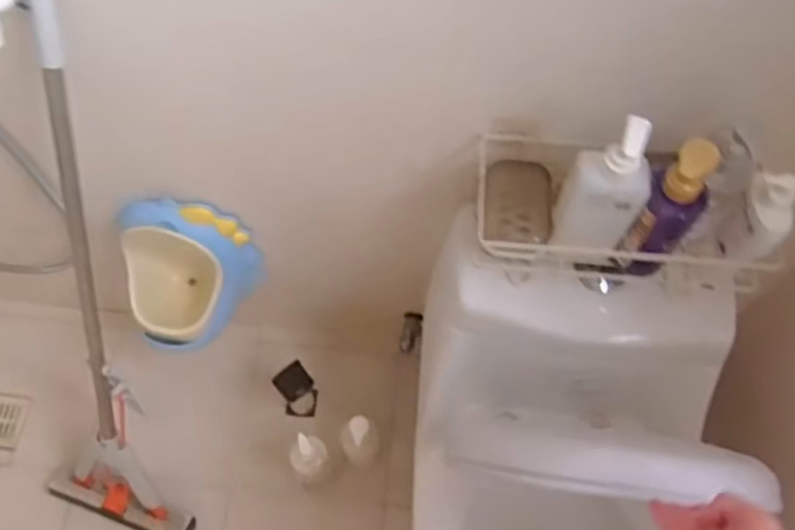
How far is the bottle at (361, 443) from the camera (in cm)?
131.2
